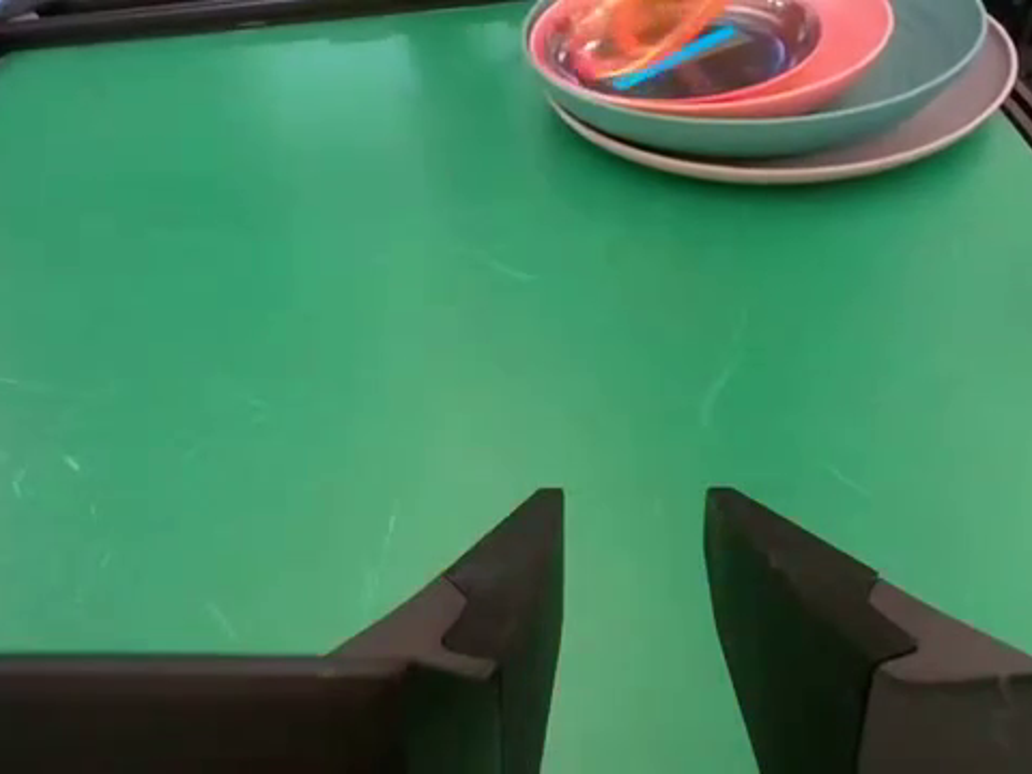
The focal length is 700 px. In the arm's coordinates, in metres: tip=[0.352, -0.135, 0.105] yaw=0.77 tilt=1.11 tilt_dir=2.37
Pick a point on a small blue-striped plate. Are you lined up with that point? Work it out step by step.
Small blue-striped plate: at (680, 56)
Spot straight below the gripper: (631, 741)
Gap right in the picture ≈ 0.050 m
Gap up in the picture ≈ 0.352 m
Picture right, in the arm's axes = (cos(yaw), sin(yaw)) = (cos(0.77), sin(0.77)) = (0.718, 0.696)
Picture up, in the arm's axes = (-sin(yaw), cos(yaw)) = (-0.696, 0.718)
Move = gap right × picture right + gap up × picture up = 0.050 × (0.718, 0.696) + 0.352 × (-0.696, 0.718) = (-0.209, 0.288) m
Target = tip + move = (0.352, -0.135) + (-0.209, 0.288) = (0.143, 0.153) m
Length of the move = √((-0.209)² + 0.288²) = 0.356 m
Lined up (within 0.02 m)? 0.356 ≥ 0.02, so no
